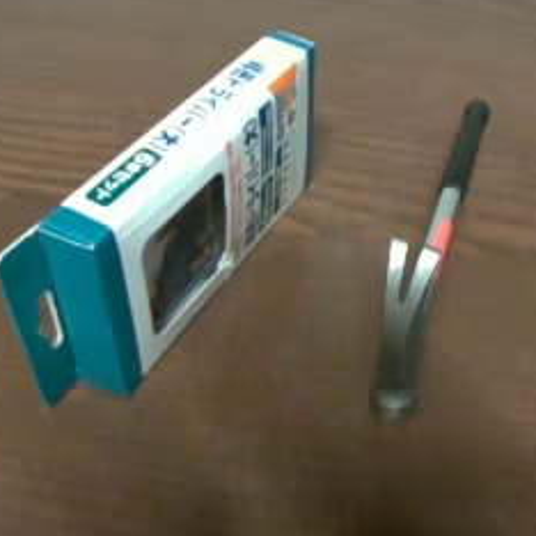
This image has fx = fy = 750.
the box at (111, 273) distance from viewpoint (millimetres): 224
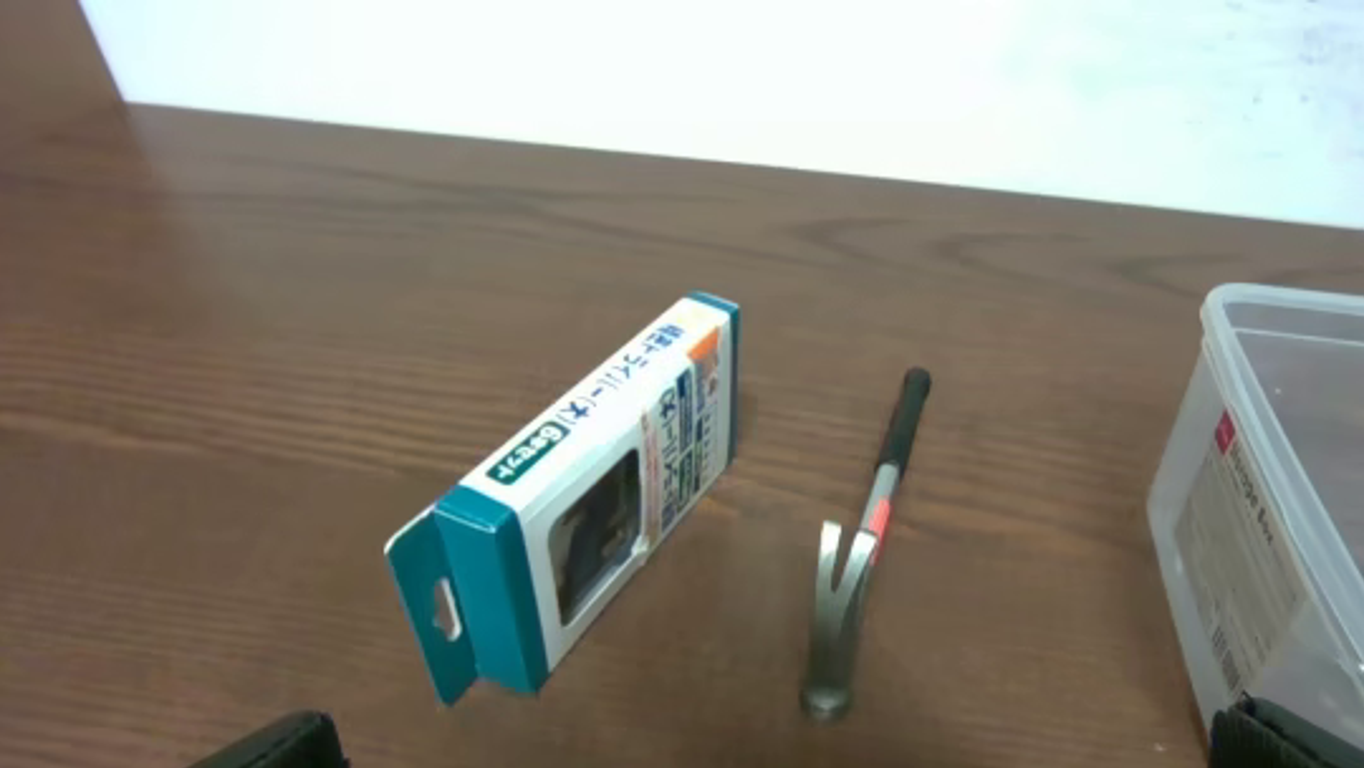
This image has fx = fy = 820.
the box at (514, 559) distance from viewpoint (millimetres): 224
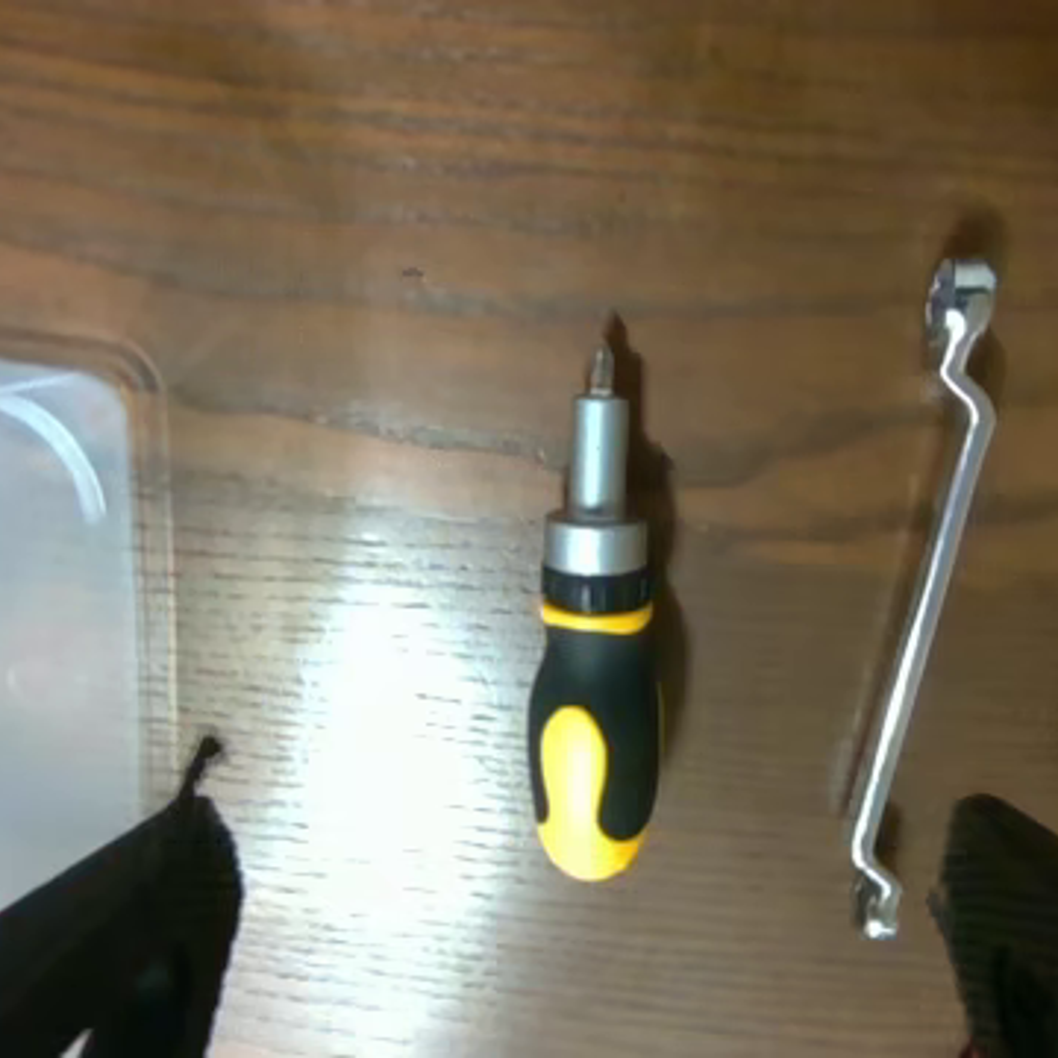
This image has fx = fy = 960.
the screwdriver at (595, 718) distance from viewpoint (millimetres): 203
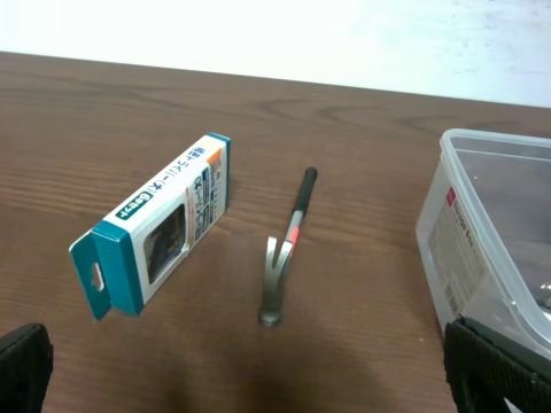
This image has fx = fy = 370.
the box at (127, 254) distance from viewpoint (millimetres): 224
